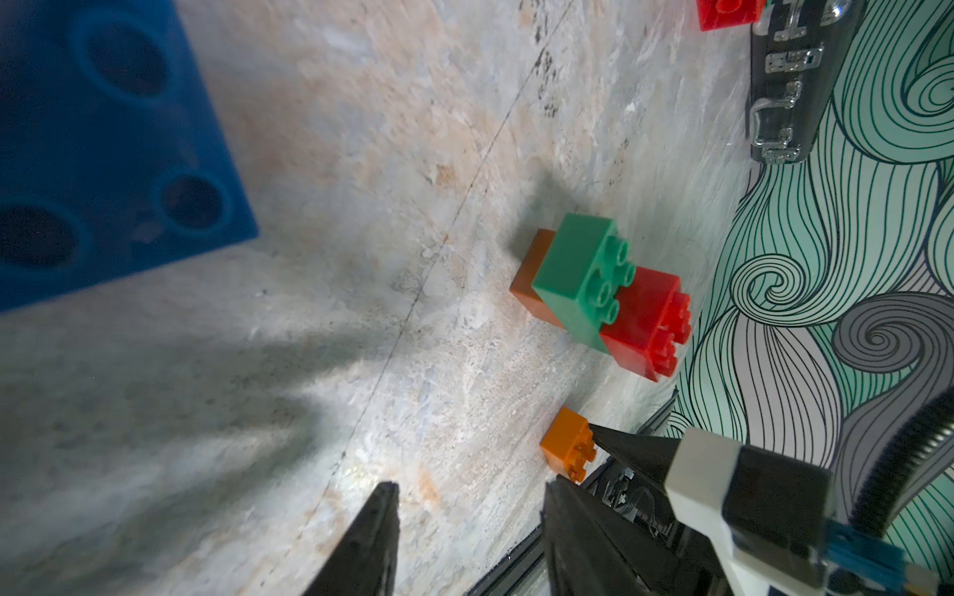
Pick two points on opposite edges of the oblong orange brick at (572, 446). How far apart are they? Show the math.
Actual size ≈ 3.8 cm
Edges: (547, 432), (594, 459)
Size in the image = sqrt((594 - 547)^2 + (459 - 432)^2) = 54 px
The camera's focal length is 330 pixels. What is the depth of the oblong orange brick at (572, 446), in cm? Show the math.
Depth = focal length * actual size / size in the image = 330 * 3.8 / 54 = 23.2 cm
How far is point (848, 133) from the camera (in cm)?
53.4
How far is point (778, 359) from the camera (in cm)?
59.3
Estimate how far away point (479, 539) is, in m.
0.200
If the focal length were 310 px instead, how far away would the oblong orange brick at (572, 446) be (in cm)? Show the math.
Depth = focal length * actual size / size in the image = 310 * 3.8 / 54 = 21.8 cm
